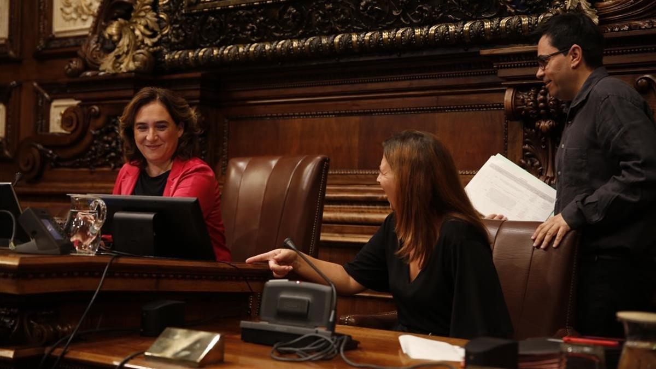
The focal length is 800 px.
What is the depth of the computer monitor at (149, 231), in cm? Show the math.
Edge pixels: (101, 231), (210, 237)
True size across the line of sight ≈ 29.7 cm
Apparent size = sqrt((210 - 101)^2 + (237 - 231)^2) = 109 px
Depth = focal length * true size / apparent size = 800 * 29.7 / 109 = 218.0 cm
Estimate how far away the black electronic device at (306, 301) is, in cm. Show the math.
Edge pixels: (242, 340), (354, 340)
True size across the line of sight ≈ 23.3 cm
Apparent size = 354 - 242 = 112 px
Depth = focal length * true size / apparent size = 800 * 23.3 / 112 = 166.4 cm
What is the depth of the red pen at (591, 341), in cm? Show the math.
Edge pixels: (562, 338), (620, 343)
True size across the line of sight ≈ 10.0 cm
Apparent size = sqrt((620 - 562)^2 + (343 - 338)^2) = 58 px
Depth = focal length * true size / apparent size = 800 * 10.0 / 58 = 137.9 cm
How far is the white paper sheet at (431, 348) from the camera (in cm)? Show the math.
Edge pixels: (399, 343), (464, 357)
True size across the line of sight ≈ 13.2 cm
Apparent size = sqrt((464 - 399)^2 + (357 - 343)^2) = 66 px
Depth = focal length * true size / apparent size = 800 * 13.2 / 66 = 160.0 cm
